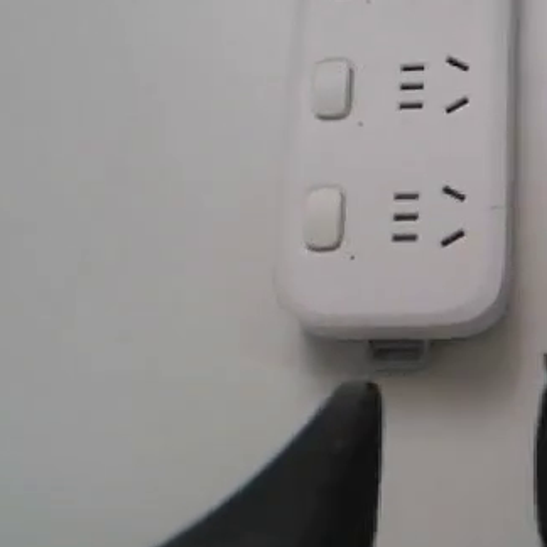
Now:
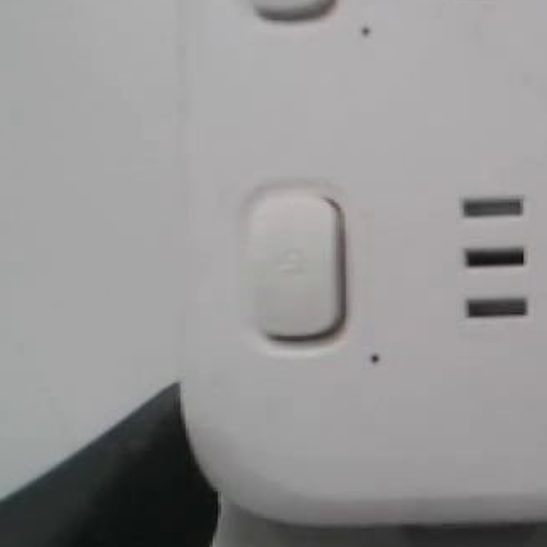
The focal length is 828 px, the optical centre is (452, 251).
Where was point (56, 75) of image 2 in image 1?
[227, 142]
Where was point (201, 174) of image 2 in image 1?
[283, 189]
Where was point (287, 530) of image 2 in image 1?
on the gripper
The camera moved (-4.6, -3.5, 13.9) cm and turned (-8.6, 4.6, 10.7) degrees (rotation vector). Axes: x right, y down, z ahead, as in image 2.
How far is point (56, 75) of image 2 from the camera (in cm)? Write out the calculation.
Same point in image 1: (227, 142)
Lens distortion: small
Without the rotation = (227, 142) rotated by (8.6, -4.6, -10.7) degrees = (117, 61)
Shift in x = 117 - 56 = 61 px
Pixels from centre = 117 - 452 = -335 px
Depth = (focal length * move right - pixels from centre * move ahead) / shift = (828 * (-4.6) - (-335) * 13.9) / 61 = (-3808.8 - (-4656.5)) / 61 = 847.7 / 61 = 13.9 cm
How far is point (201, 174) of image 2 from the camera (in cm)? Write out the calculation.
Same point in image 1: (283, 189)
Lens distortion: small
Without the rotation = (283, 189) rotated by (8.6, -4.6, -10.7) degrees = (188, 100)
Shift in y = 100 - 174 = -74 px
Pixels from centre = 100 - 251 = -151 px
Depth = (focal length * move down - pixels from centre * move ahead) / shift = (828 * (-3.5) - (-151) * 13.9) / (-74) = (-2898 - (-2098.9)) / (-74) = -799.1 / (-74) = 10.8 cm
